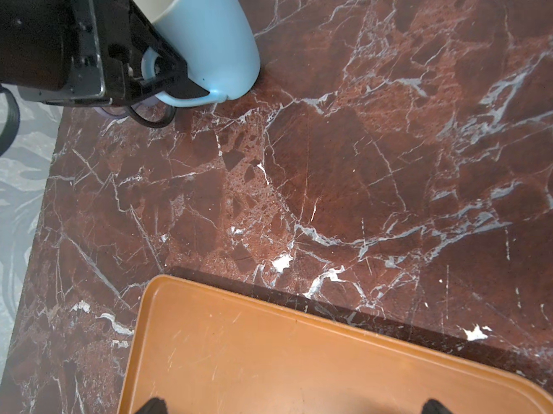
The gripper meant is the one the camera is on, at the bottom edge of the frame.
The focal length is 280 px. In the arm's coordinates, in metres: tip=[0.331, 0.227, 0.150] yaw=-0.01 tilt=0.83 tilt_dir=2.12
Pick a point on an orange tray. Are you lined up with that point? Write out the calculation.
Orange tray: pixel (295, 395)
Where the gripper would land, going straight down: (378, 357)
Error right in the picture ≈ -0.071 m
Error up in the picture ≈ -0.033 m
Picture right, in the arm's axes = (cos(yaw), sin(yaw)) = (cos(-0.01), sin(-0.01)) = (1.000, -0.010)
Picture up, in the arm's axes = (-sin(yaw), cos(yaw)) = (0.010, 1.000)
Move = error right × picture right + error up × picture up = -0.071 × (1.000, -0.010) + (-0.033) × (0.010, 1.000) = (-0.071, -0.032) m
Goal = tip + move = (0.331, 0.227) + (-0.071, -0.032) = (0.260, 0.195) m
Distance to move = √((-0.071)² + (-0.032)²) = 0.078 m
Lined up (within 0.02 m)? 0.078 ≥ 0.02, so no
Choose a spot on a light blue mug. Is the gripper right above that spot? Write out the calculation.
Light blue mug: pixel (202, 25)
Where the gripper would land, going straight down: (378, 357)
Error right in the picture ≈ -0.099 m
Error up in the picture ≈ 0.243 m
Picture right, in the arm's axes = (cos(yaw), sin(yaw)) = (cos(-0.01), sin(-0.01)) = (1.000, -0.010)
Picture up, in the arm's axes = (-sin(yaw), cos(yaw)) = (0.010, 1.000)
Move = error right × picture right + error up × picture up = -0.099 × (1.000, -0.010) + 0.243 × (0.010, 1.000) = (-0.097, 0.244) m
Goal = tip + move = (0.331, 0.227) + (-0.097, 0.244) = (0.234, 0.471) m
Distance to move = √((-0.097)² + 0.244²) = 0.263 m
Lined up (within 0.02 m)? 0.263 ≥ 0.02, so no
